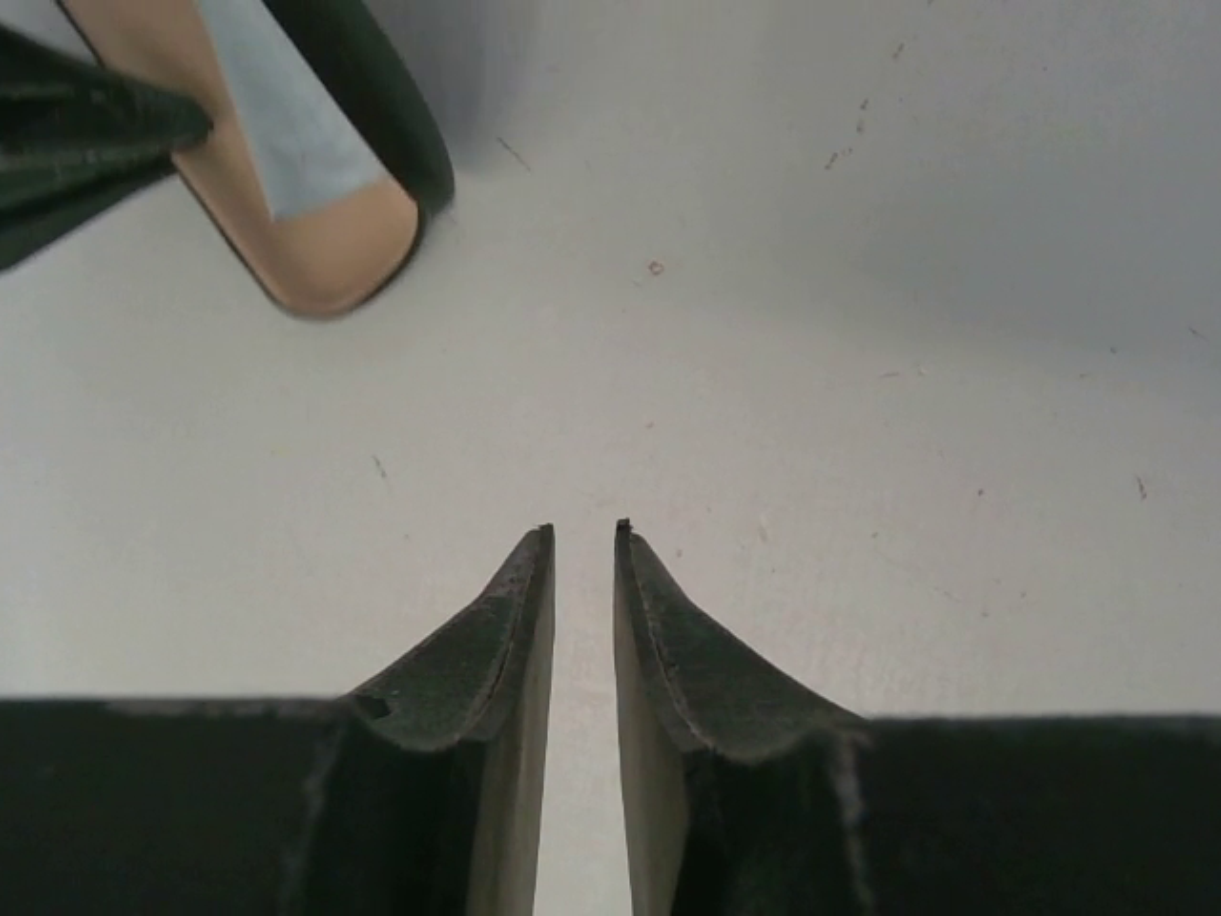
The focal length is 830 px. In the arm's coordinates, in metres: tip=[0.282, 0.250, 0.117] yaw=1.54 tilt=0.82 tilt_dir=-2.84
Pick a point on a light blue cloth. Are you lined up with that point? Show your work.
Light blue cloth: pixel (317, 161)
Going straight down, the gripper lands at: (700, 472)
Error right in the image ≈ -0.126 m
Error up in the image ≈ 0.098 m
Image right, in the arm's axes = (cos(yaw), sin(yaw)) = (cos(1.54), sin(1.54)) = (0.031, 1.000)
Image up, in the arm's axes = (-sin(yaw), cos(yaw)) = (-1.000, 0.031)
Move = error right × image right + error up × image up = -0.126 × (0.031, 1.000) + 0.098 × (-1.000, 0.031) = (-0.102, -0.123) m
Target = tip + move = (0.282, 0.250) + (-0.102, -0.123) = (0.180, 0.127) m
Distance to move = √((-0.102)² + (-0.123)²) = 0.160 m
Lined up (within 0.02 m)? 0.160 ≥ 0.02, so no
